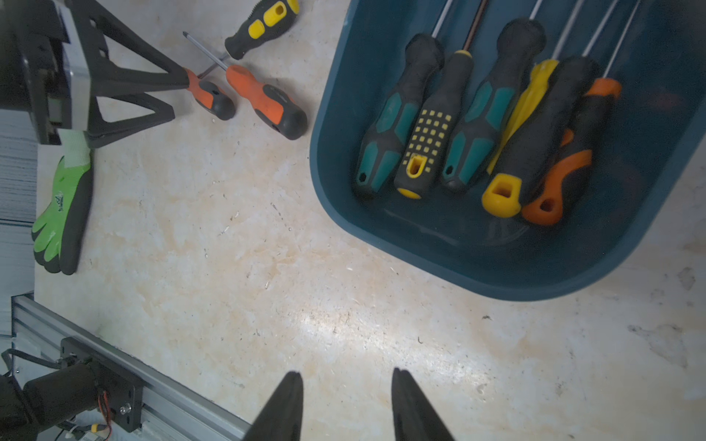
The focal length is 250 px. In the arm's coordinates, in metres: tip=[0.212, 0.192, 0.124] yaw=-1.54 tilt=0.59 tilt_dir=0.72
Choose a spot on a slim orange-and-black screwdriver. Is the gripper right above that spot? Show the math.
Slim orange-and-black screwdriver: pixel (570, 173)
Where the gripper would land: (405, 297)
Gap right in the picture ≈ 0.096 m
Gap up in the picture ≈ 0.081 m
Picture right, in the arm's axes = (cos(yaw), sin(yaw)) = (cos(-1.54), sin(-1.54)) = (0.031, -1.000)
Picture up, in the arm's axes = (-sin(yaw), cos(yaw)) = (1.000, 0.031)
Move = gap right * picture right + gap up * picture up = 0.096 * (0.031, -1.000) + 0.081 * (1.000, 0.031) = (0.084, -0.093) m
Target = tip + move = (0.212, 0.192) + (0.084, -0.093) = (0.296, 0.099) m
Length of the move = sqrt(0.084^2 + (-0.093)^2) = 0.125 m
Lined up (within 0.02 m)? 0.125 >= 0.02, so no
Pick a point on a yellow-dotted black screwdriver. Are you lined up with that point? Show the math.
Yellow-dotted black screwdriver: pixel (423, 160)
Where the gripper would land: (405, 297)
Gap right in the picture ≈ 0.017 m
Gap up in the picture ≈ 0.095 m
Picture right, in the arm's axes = (cos(yaw), sin(yaw)) = (cos(-1.54), sin(-1.54)) = (0.031, -1.000)
Picture up, in the arm's axes = (-sin(yaw), cos(yaw)) = (1.000, 0.031)
Move = gap right * picture right + gap up * picture up = 0.017 * (0.031, -1.000) + 0.095 * (1.000, 0.031) = (0.096, -0.014) m
Target = tip + move = (0.212, 0.192) + (0.096, -0.014) = (0.308, 0.178) m
Length of the move = sqrt(0.096^2 + (-0.014)^2) = 0.097 m
Lined up (within 0.02 m)? 0.097 >= 0.02, so no
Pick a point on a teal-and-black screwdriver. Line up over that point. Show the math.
Teal-and-black screwdriver: pixel (476, 133)
Where the gripper would land: (405, 297)
Gap right in the picture ≈ 0.048 m
Gap up in the picture ≈ 0.106 m
Picture right, in the arm's axes = (cos(yaw), sin(yaw)) = (cos(-1.54), sin(-1.54)) = (0.031, -1.000)
Picture up, in the arm's axes = (-sin(yaw), cos(yaw)) = (1.000, 0.031)
Move = gap right * picture right + gap up * picture up = 0.048 * (0.031, -1.000) + 0.106 * (1.000, 0.031) = (0.107, -0.045) m
Target = tip + move = (0.212, 0.192) + (0.107, -0.045) = (0.319, 0.147) m
Length of the move = sqrt(0.107^2 + (-0.045)^2) = 0.116 m
Lined up before the move (within 0.02 m)? 0.116 >= 0.02, so no
